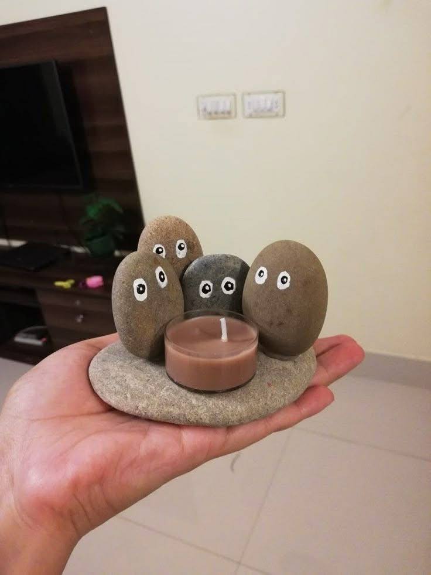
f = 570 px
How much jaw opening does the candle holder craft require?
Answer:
about 0.104 m
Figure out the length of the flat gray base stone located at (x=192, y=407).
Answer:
about 0.090 m
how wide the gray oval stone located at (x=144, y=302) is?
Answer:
about 0.031 m
